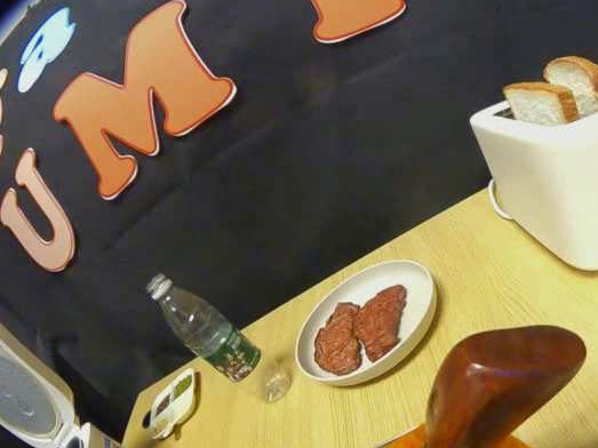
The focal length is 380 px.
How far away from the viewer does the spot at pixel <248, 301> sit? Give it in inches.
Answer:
30.5
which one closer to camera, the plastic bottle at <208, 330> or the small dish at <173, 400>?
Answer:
plastic bottle
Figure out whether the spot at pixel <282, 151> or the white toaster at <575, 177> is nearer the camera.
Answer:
white toaster at <575, 177>
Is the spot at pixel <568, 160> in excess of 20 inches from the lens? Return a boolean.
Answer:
False
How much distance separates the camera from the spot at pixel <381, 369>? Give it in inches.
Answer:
12.8
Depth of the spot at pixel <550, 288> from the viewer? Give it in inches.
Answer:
11.0
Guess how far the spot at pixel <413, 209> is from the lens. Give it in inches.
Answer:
25.8
